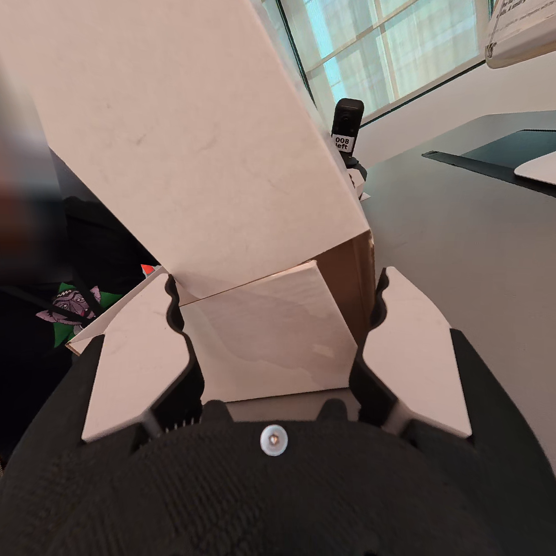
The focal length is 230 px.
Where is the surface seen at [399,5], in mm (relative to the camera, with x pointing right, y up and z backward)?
(1056, 2364, -2027)

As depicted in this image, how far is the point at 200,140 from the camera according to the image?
8.6 cm

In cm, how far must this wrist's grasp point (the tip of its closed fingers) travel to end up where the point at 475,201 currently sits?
29.4

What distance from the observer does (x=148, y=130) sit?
87mm

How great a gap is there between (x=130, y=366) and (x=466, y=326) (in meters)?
0.197

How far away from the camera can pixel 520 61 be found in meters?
0.236

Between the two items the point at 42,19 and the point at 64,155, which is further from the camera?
the point at 64,155

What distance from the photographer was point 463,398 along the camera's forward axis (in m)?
0.061

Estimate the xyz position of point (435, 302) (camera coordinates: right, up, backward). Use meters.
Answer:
(0.129, -0.020, -0.190)

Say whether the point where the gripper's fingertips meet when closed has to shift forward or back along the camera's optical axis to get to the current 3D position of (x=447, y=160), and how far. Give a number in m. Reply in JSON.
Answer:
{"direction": "forward", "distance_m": 0.307}

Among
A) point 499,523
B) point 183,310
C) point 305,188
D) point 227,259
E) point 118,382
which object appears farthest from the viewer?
point 183,310

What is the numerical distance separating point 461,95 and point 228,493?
327.7 centimetres

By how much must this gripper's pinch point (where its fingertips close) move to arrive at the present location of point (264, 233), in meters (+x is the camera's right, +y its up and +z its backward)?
(-0.005, 0.012, 0.042)

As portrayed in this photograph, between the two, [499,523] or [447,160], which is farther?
[447,160]

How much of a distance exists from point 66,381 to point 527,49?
15.62 inches

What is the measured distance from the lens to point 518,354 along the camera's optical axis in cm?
13.4

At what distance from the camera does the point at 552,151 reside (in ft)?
0.988

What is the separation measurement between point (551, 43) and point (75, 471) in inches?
15.11

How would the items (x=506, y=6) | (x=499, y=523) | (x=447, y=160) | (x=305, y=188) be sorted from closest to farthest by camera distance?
(x=499, y=523) → (x=305, y=188) → (x=506, y=6) → (x=447, y=160)

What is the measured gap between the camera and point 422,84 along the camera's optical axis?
88.77 inches

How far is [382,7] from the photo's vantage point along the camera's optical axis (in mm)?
2050

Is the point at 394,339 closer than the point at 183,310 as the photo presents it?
Yes

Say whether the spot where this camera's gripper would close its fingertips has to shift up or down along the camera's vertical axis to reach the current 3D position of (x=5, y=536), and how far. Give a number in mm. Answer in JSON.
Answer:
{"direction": "down", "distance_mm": 54}

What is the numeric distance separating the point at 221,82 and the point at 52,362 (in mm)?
512

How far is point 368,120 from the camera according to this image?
2.458 m

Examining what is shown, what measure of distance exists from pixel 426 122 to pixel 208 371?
10.242 ft

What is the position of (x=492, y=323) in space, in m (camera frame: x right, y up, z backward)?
(0.143, -0.030, -0.155)
